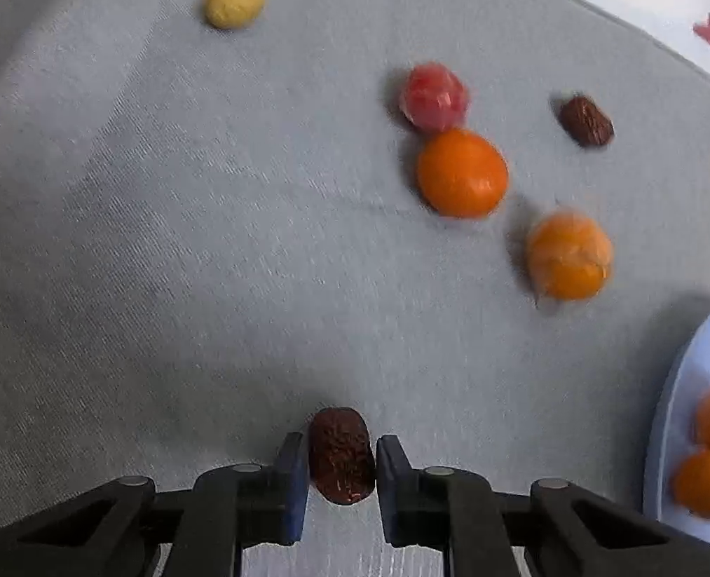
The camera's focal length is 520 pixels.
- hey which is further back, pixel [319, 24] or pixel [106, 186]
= pixel [319, 24]
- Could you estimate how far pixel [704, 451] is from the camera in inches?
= 8.0
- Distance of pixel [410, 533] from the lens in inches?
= 3.7
